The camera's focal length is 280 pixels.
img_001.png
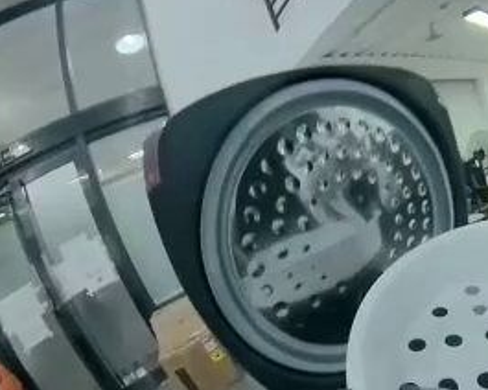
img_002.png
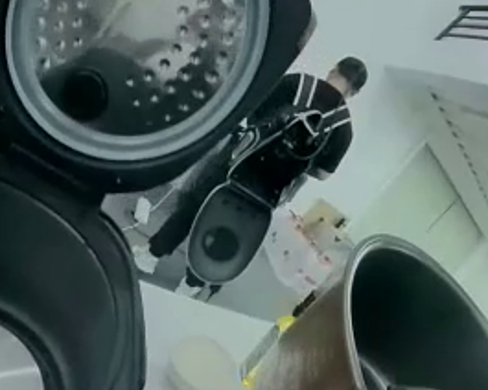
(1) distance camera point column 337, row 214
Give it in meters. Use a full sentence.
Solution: In camera coordinates, point column 337, row 214 has a depth of 3.43 meters.
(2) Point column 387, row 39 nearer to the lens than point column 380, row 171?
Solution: Yes
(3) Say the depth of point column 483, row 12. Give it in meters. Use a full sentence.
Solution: Along the camera's viewing axis, point column 483, row 12 is 2.11 meters out.
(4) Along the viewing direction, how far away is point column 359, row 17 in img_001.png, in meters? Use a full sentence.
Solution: The camera is separated from point column 359, row 17 in img_001.png by 2.03 meters.
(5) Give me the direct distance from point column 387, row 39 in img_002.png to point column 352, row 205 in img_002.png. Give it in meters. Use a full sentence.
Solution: The distance from point column 387, row 39 in img_002.png to point column 352, row 205 in img_002.png is 2.05 meters.
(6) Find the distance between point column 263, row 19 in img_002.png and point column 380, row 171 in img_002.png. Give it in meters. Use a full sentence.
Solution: The Euclidean distance from point column 263, row 19 in img_002.png to point column 380, row 171 in img_002.png measures 3.49 meters.
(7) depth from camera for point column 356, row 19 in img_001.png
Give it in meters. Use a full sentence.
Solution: The range from the camera to point column 356, row 19 in img_001.png is 2.06 meters.
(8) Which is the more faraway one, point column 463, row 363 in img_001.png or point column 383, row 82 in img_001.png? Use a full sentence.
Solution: In terms of distance to the camera, between point column 463, row 363 in img_001.png and point column 383, row 82 in img_001.png the larger belongs to point column 383, row 82 in img_001.png.
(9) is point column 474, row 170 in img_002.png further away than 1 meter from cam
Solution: Yes
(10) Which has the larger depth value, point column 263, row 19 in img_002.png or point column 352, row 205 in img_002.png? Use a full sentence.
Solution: Of point column 263, row 19 in img_002.png and point column 352, row 205 in img_002.png, the more distant from the viewpoint is point column 352, row 205 in img_002.png.
